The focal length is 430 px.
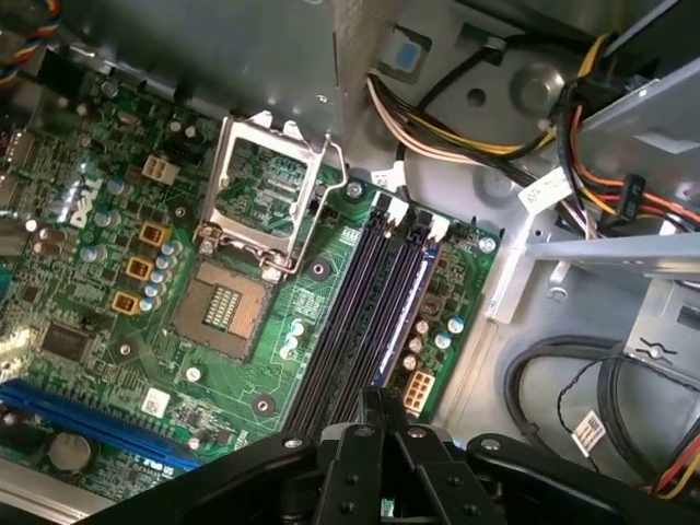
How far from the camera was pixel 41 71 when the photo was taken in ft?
0.612

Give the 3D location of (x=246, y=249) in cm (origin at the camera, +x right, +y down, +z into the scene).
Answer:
(-5.1, -0.9, 21.0)

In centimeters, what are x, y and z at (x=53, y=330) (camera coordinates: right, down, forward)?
(-14.9, 3.2, 21.4)

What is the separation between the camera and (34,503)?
203 millimetres

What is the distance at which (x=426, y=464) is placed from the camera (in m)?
0.095

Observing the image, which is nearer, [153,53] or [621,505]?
[621,505]

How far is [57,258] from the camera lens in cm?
21.5

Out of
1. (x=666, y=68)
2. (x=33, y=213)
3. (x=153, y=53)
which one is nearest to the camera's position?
(x=666, y=68)

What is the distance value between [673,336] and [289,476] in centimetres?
16.7

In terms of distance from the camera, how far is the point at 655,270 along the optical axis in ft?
0.540

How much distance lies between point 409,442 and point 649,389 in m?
0.192

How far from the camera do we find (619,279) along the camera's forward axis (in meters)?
0.209

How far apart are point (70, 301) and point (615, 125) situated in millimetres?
257

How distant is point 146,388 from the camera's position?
21.7 centimetres

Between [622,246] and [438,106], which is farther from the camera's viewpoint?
[438,106]

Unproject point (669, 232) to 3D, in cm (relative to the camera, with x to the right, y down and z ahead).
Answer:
(15.9, -1.8, 21.2)

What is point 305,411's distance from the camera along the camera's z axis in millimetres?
212

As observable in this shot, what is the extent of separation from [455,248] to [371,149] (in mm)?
67

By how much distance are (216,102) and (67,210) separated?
0.303ft

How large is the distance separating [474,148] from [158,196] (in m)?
0.159

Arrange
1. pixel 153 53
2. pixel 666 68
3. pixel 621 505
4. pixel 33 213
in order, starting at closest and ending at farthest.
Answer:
pixel 621 505
pixel 666 68
pixel 153 53
pixel 33 213

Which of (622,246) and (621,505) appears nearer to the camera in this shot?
(621,505)

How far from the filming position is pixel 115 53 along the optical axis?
20.3 cm
